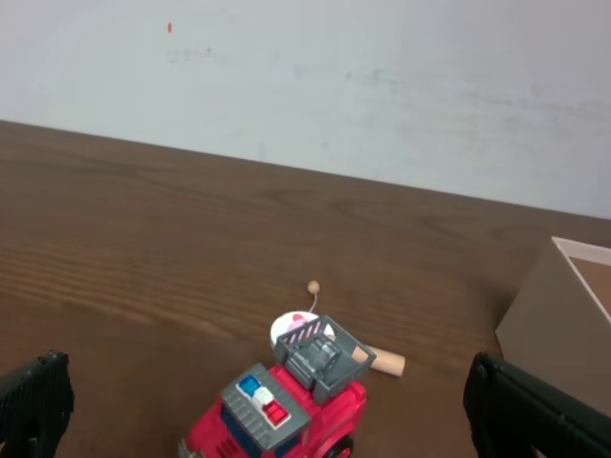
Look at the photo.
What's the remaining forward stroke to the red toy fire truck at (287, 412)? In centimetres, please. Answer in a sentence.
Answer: In the pointing direction, the distance still to close between the jaws and the red toy fire truck at (287, 412) is 6.7 centimetres.
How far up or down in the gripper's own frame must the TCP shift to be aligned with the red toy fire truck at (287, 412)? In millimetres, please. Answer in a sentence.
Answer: The up/down move of the end effector in its own frame that lines it up with the red toy fire truck at (287, 412) is 92 millimetres down.
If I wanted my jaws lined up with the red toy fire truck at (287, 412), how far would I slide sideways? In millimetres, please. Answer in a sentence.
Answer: The horizontal offset in the image from the tool tip to the red toy fire truck at (287, 412) is 12 millimetres right.
